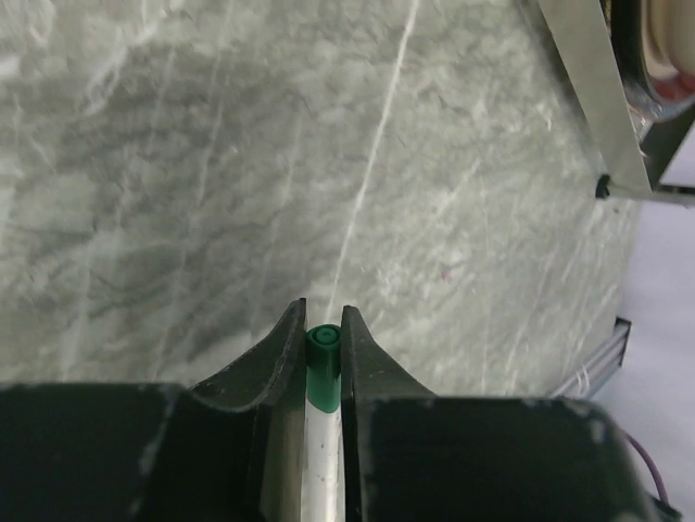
Would the green pen seen at 321,349 be more than 90mm from the camera in this shot?
Options: Yes | No
Yes
The surface at 123,77 — depth?
Options: 225mm | 409mm | 68mm | 124mm
124mm
Find the real distance, not the image one, between the green pen seen at 321,349 and the surface at 685,285.
Options: 584mm | 304mm
584mm
depth check: the surface at 591,96 vs the surface at 685,285, which is farther
Options: the surface at 591,96 | the surface at 685,285
the surface at 685,285
The surface at 419,249 and the surface at 319,253: which one is nearer to the camera?
Options: the surface at 419,249 | the surface at 319,253
the surface at 319,253
how far the surface at 626,264 from the surface at 591,96
Options: 151mm | 316mm
316mm
Tell me how far it is between the surface at 419,249 and the surface at 123,77.
Options: 88mm | 162mm
162mm
What depth would a depth sensor at the camera report for the surface at 626,264?
Options: 506mm | 279mm
506mm
